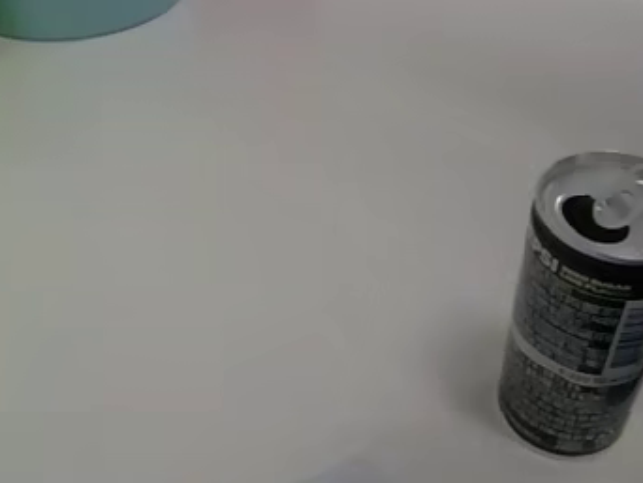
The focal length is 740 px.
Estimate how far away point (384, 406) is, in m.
0.293
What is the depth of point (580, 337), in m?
0.232
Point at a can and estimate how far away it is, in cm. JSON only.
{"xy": [604, 260], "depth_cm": 20.9}
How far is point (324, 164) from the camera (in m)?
0.405
